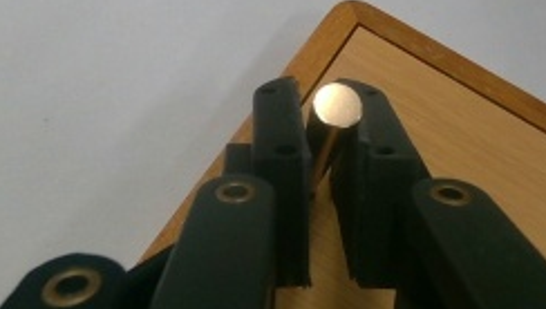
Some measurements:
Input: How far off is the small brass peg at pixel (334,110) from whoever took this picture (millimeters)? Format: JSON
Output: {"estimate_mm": 88}
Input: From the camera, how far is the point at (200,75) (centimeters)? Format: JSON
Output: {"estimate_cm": 14.3}
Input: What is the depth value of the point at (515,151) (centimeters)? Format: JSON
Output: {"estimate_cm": 11.1}
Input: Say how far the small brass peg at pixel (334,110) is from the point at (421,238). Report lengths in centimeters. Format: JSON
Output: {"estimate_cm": 3.0}
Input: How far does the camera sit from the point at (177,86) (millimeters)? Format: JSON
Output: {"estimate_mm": 140}
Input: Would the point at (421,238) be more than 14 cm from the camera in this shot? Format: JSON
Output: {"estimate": false}
